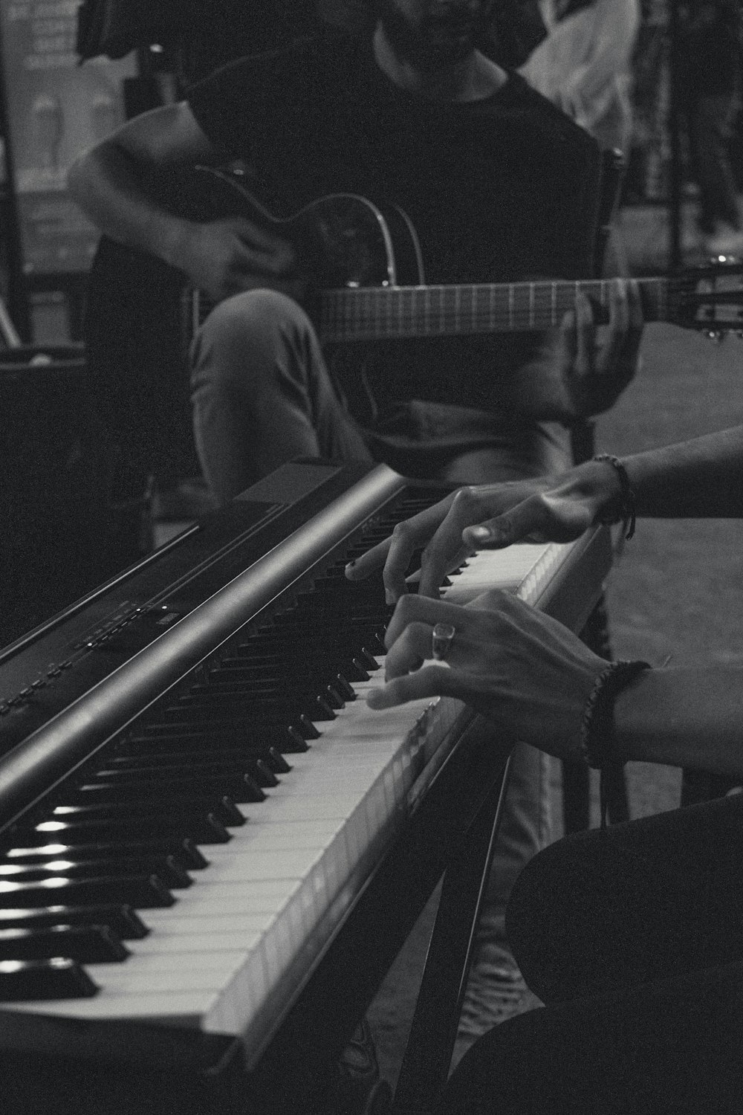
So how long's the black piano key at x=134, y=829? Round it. Approximately 4 inches.
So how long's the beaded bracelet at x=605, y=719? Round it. Approximately 4 inches.
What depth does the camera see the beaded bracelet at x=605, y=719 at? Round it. Its depth is about 47 inches.
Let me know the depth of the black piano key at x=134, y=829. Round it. The depth is 42 inches.
